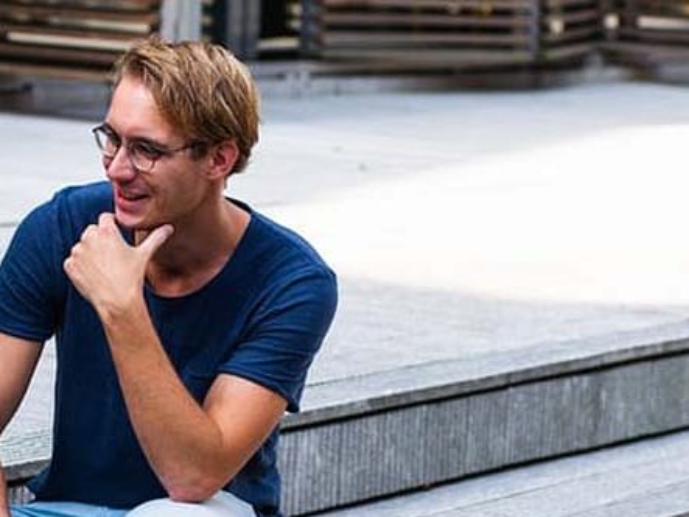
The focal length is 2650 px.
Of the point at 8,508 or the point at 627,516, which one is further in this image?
the point at 627,516

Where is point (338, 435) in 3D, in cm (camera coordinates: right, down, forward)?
(-1, 33, 499)

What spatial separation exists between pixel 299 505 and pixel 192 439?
133 cm

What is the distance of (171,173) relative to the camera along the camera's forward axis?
12.0 feet

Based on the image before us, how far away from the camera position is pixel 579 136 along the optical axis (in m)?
11.1

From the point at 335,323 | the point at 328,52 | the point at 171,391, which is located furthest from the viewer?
the point at 328,52

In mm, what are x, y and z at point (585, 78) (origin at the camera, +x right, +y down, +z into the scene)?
(1244, -929, 13931)

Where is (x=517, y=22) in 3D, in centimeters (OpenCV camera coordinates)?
(84, -115, 1315)

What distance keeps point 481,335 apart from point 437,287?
779 mm

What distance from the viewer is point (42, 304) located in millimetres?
3892

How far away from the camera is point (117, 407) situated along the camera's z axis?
386 cm

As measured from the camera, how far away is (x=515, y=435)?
5.49 metres

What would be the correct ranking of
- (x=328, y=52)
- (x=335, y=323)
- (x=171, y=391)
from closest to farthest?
(x=171, y=391) < (x=335, y=323) < (x=328, y=52)

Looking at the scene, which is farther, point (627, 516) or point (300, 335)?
point (627, 516)

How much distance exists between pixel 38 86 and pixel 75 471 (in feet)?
24.4

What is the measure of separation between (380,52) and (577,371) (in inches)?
290

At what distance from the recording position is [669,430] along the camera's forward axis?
6.00 metres

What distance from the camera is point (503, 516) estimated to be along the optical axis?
5065mm

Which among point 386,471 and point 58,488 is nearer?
point 58,488

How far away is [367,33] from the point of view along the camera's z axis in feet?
42.1

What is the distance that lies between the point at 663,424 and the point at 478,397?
0.77 m

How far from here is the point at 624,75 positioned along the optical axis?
1434 centimetres

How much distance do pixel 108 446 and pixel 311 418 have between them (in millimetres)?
1031
